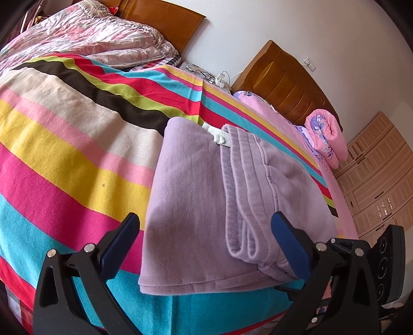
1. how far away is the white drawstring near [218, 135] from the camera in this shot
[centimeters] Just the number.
21.3
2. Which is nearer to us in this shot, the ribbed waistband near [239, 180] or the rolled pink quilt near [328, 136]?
ribbed waistband
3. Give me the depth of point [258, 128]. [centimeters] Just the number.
44.0
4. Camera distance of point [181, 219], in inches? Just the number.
5.2
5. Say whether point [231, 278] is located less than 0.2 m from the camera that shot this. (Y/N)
Y
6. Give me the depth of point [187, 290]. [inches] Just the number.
3.8
